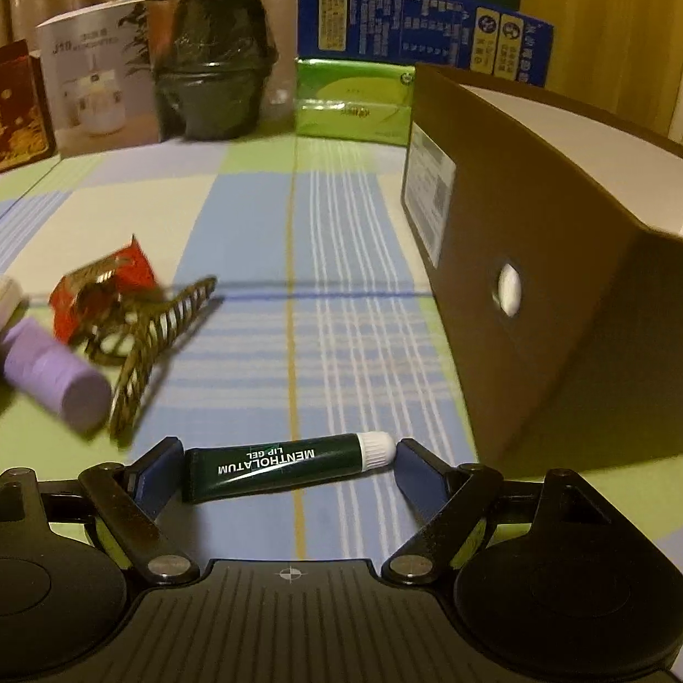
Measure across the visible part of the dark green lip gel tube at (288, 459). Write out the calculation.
Real span ≈ 1.7 cm
Edges: (286, 441), (291, 488)
Span in the image = √((291 − 286)² + (488 − 441)²) = 47 px
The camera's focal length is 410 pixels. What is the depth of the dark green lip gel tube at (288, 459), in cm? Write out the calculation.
Depth = focal length × real span / span in the image = 410 × 1.7 / 47 = 14.8 cm
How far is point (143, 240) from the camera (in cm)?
27.2
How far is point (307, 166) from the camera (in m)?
0.356
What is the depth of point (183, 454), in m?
0.133
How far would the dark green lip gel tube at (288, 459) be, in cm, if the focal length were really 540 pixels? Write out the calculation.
Depth = focal length × real span / span in the image = 540 × 1.7 / 47 = 19.5 cm
